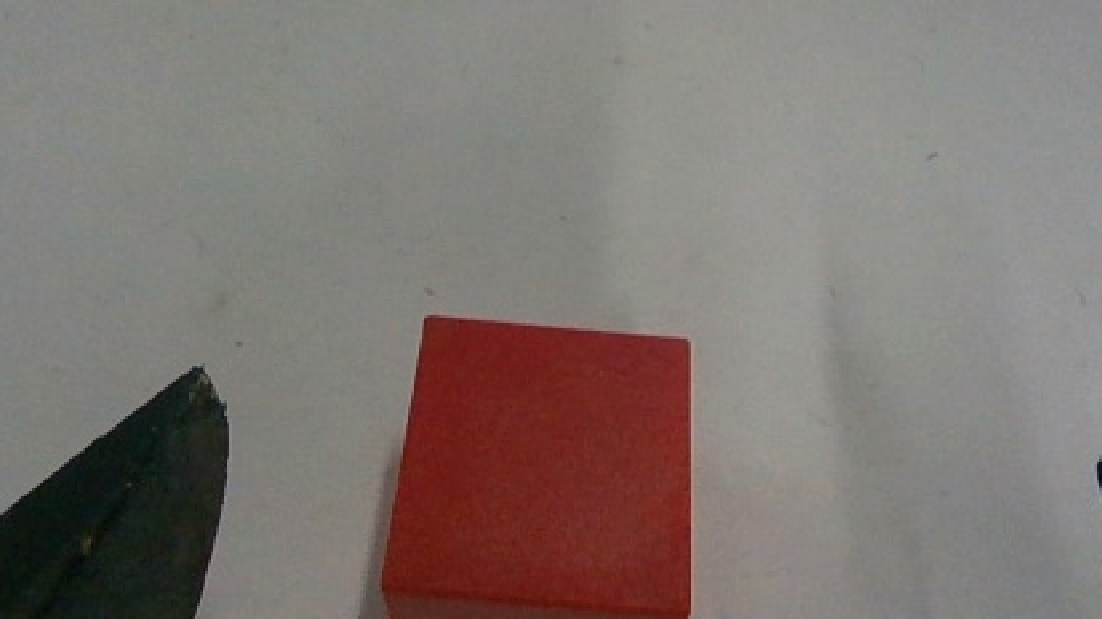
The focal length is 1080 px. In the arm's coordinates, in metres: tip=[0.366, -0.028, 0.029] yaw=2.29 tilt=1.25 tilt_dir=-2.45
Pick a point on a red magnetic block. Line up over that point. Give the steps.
Red magnetic block: pixel (537, 542)
Spot straight below the gripper: (645, 524)
Offset right in the image ≈ -0.012 m
Offset up in the image ≈ -0.003 m
Image right, in the arm's axes = (cos(yaw), sin(yaw)) = (cos(2.29), sin(2.29)) = (-0.659, 0.752)
Image up, in the arm's axes = (-sin(yaw), cos(yaw)) = (-0.752, -0.659)
Move = offset right × image right + offset up × image up = -0.012 × (-0.659, 0.752) + (-0.003) × (-0.752, -0.659) = (0.010, -0.007) m
Goal = tip + move = (0.366, -0.028) + (0.010, -0.007) = (0.376, -0.035) m
Distance to move = √(0.010² + (-0.007)²) = 0.012 m
Already lined up (within 0.02 m)? 0.012 < 0.02, so yes
